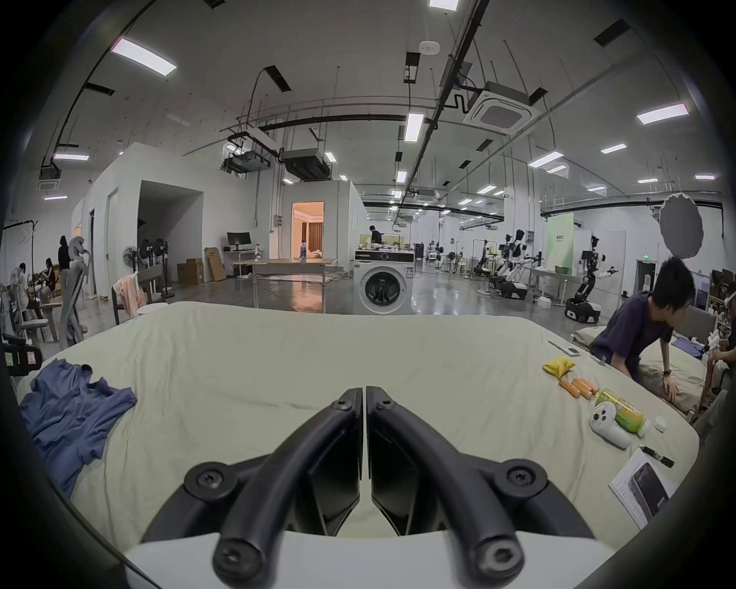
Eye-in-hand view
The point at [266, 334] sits 69 cm from the camera.
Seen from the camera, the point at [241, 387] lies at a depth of 41 cm.
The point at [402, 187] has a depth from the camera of 790 cm.
